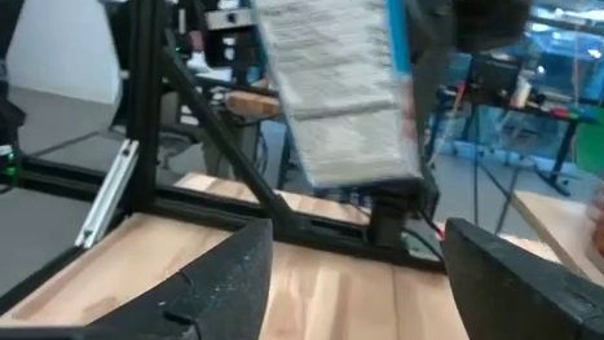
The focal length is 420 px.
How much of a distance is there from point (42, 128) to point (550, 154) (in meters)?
4.461

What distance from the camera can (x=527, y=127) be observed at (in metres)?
3.975

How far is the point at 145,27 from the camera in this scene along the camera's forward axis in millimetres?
541

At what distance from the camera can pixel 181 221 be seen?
619mm

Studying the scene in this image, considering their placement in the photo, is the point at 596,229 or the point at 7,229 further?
the point at 7,229

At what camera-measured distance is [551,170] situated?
3952 mm

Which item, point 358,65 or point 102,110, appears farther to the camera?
point 102,110

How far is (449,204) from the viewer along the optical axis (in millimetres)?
2970

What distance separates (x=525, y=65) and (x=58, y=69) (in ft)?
14.384

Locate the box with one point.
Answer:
[325, 62]

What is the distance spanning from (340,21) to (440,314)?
1.432 ft

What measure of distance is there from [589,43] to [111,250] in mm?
4784

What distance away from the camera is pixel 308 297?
1.616 feet

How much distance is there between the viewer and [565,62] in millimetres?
3983

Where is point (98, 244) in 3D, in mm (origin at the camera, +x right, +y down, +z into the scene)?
(-249, 92, 530)

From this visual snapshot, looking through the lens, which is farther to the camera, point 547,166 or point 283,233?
point 547,166

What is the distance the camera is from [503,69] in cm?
345.8

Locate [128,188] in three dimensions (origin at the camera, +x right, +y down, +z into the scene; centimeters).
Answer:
(-24.0, 2.5, 59.9)
